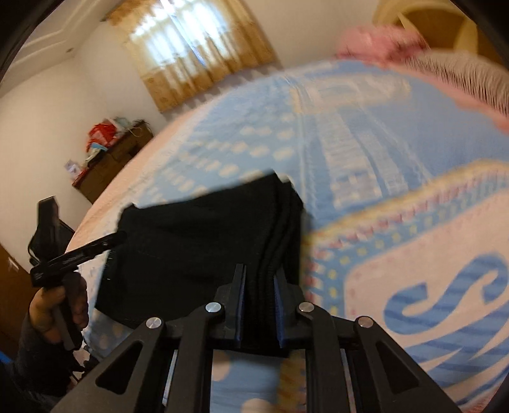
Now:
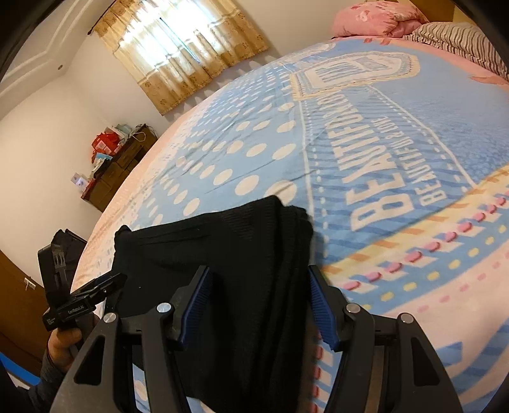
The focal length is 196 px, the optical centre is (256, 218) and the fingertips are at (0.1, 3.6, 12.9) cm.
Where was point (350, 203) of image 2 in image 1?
[334, 192]
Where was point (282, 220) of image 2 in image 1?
[280, 194]
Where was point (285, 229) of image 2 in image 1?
[282, 200]
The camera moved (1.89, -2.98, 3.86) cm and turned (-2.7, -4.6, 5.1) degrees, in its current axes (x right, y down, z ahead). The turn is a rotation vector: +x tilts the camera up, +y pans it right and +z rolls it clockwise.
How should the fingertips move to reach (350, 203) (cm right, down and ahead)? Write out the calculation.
In image 1: (334, 192)
Lens distortion: too large to triangulate
Depth: about 12.6 cm
Right of the camera: about 6.6 cm
Down from the camera: about -1.1 cm
From the fingertips = (right, down, depth) - fingertips = (6.6, -1.1, 12.6) - (0.1, 3.6, 12.9) = (6.5, -4.7, -0.3) cm
Between the fingers? no
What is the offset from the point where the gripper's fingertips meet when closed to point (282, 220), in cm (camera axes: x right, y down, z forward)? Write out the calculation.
In image 1: (280, 194)
Lens distortion: small
Without the rotation = (280, 194) rotated by (2.7, 4.6, -5.1) degrees = (294, 181)
Disparity in y = 181 - 220 = -39 px
Pixels from centre = 181 - 218 = -37 px
Depth = (focal length * move down - pixels from centre * move ahead) / disparity = (196 * (-2.98) - (-37) * 3.86) / (-39) = (-584.08 - (-142.82)) / (-39) = -441.26 / (-39) = 11.3 cm
Right of the camera = (x - centre x) * depth / focal length = (282 - 256) * 11.3 / 196 = 1.5 cm
Down from the camera = (y - centre y) * depth / focal length = (220 - 218) * 11.3 / 196 = 0.1 cm
From the fingertips = (right, down, depth) - fingertips = (1.5, 0.1, 11.3) - (0.1, 3.6, 12.9) = (1.4, -3.5, -1.6) cm
Between the fingers? no
